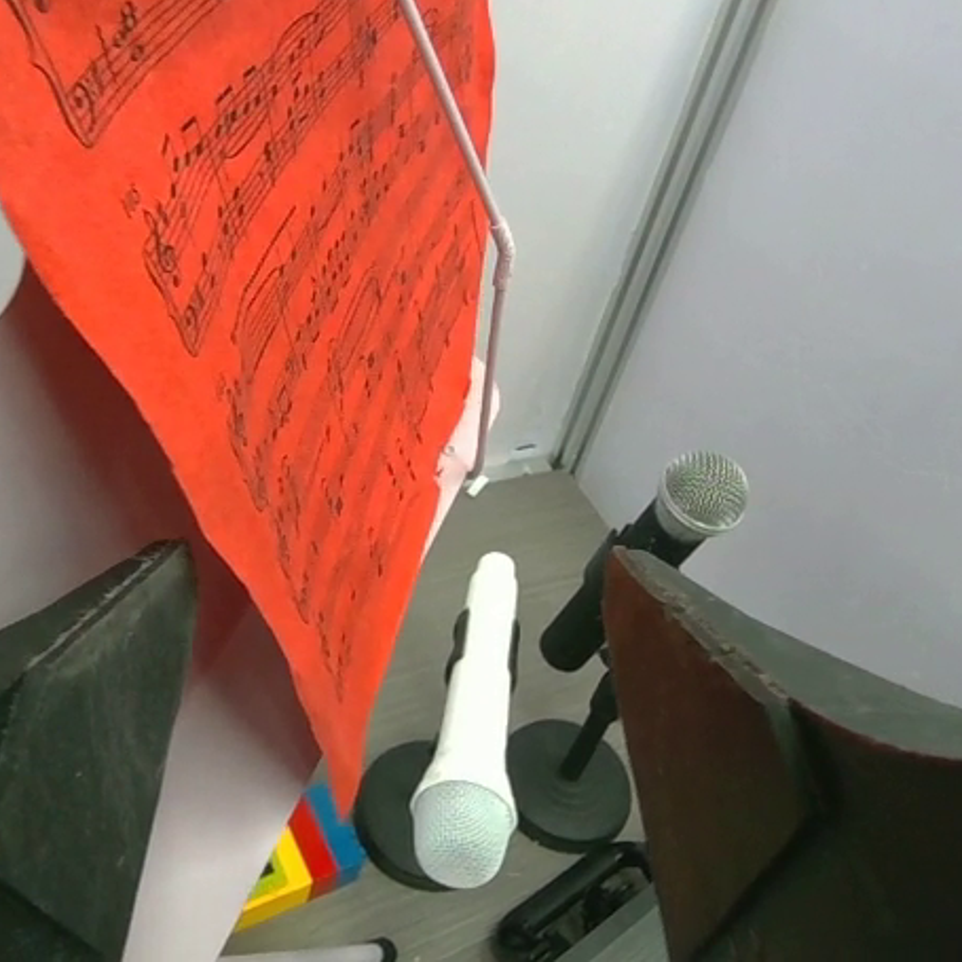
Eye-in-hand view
- With y measured upward from the image's bottom edge, which of the black grey-headed microphone at x=694, y=508 or the white microphone at x=466, y=812 comes first when sorting by y descending?
Options: the black grey-headed microphone | the white microphone
- the black grey-headed microphone
- On a slide of this picture viewed from its printed side, which way from the black grey-headed microphone at x=694, y=508 is the white microphone at x=466, y=812, left or right?
Options: right | left
- left
- As a shutter curtain closes across the frame starting from the left, which is hidden last, the black grey-headed microphone at x=694, y=508 or the white microphone at x=466, y=812?
Options: the black grey-headed microphone | the white microphone
- the black grey-headed microphone
- If the items were numbered upward starting from the bottom of the picture, which of the black grey-headed microphone at x=694, y=508 or the white microphone at x=466, y=812 gets the smaller number?
Options: the white microphone | the black grey-headed microphone
- the white microphone
